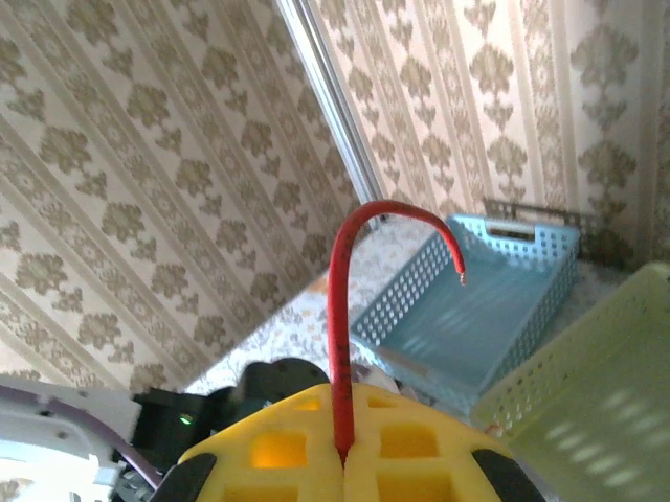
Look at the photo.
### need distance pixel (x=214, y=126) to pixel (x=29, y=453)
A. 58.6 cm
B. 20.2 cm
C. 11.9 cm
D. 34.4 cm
A.

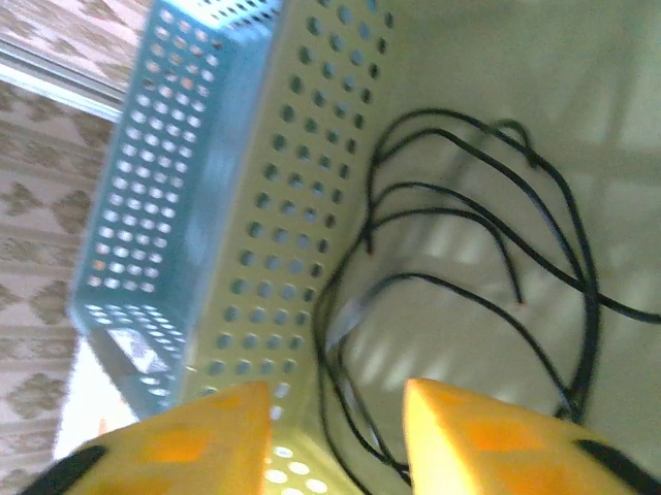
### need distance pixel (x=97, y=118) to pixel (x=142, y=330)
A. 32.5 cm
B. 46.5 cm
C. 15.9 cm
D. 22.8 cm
B.

